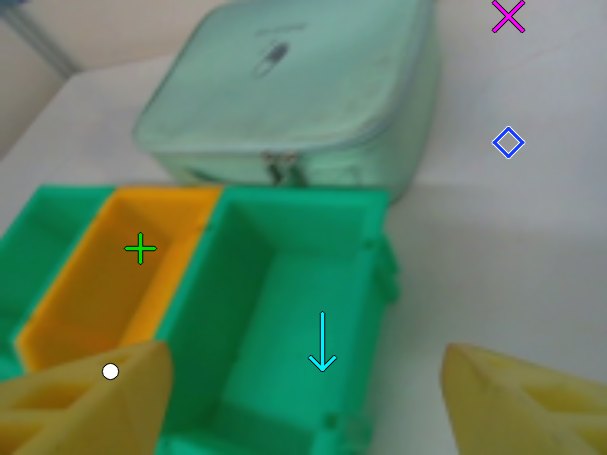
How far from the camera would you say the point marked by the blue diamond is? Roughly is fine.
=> 0.29 m
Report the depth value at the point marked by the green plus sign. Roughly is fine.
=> 0.34 m
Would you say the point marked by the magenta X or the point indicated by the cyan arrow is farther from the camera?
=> the point marked by the magenta X
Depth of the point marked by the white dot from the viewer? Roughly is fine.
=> 0.07 m
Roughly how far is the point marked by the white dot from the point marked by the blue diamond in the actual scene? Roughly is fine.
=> 0.31 m
